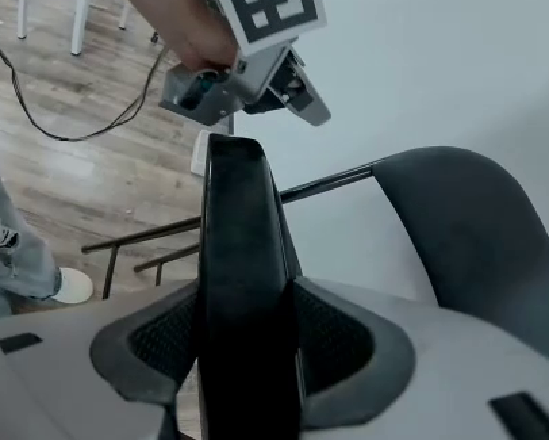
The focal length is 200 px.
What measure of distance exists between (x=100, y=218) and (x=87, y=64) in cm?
96.7

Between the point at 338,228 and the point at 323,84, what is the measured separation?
1.498 ft

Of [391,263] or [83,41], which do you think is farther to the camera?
[83,41]

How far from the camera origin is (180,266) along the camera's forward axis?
72.1cm

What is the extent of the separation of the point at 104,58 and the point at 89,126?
2.010 feet

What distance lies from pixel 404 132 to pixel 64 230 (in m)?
0.995

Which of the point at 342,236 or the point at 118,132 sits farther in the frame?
the point at 118,132

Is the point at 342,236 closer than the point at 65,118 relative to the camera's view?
Yes

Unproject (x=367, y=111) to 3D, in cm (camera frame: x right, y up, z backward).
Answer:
(23.0, 24.7, -42.7)

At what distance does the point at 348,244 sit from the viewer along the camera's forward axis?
1.425 ft

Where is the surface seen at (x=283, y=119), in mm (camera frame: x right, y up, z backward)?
(40, 371, -702)

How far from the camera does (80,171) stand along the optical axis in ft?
1.836

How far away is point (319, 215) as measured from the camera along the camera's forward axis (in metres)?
0.503

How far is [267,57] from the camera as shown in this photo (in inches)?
4.64

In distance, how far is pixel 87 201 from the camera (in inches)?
21.95

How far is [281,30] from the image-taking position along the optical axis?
0.099 m

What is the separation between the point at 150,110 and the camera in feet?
2.839
